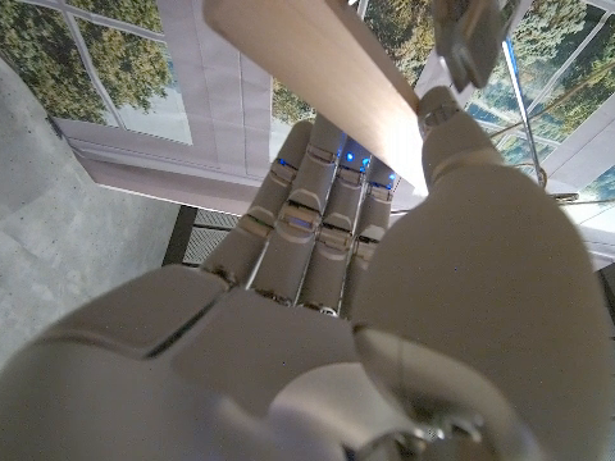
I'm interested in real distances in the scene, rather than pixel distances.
The spot at column 383, row 138 and the spot at column 610, row 129 sit about 669 millimeters from each other.
The spot at column 264, row 272 and the spot at column 92, row 231 sit about 1003 millimeters from each other.
The spot at column 128, row 209 and the spot at column 350, row 273 sit about 1154 millimeters from each other.
The depth gap between the spot at column 13, row 156 and the farther spot at column 128, row 209 is 427 millimeters.
Comparing the spot at column 92, row 231 and the spot at column 383, row 138, the smaller distance from the camera belongs to the spot at column 383, row 138.
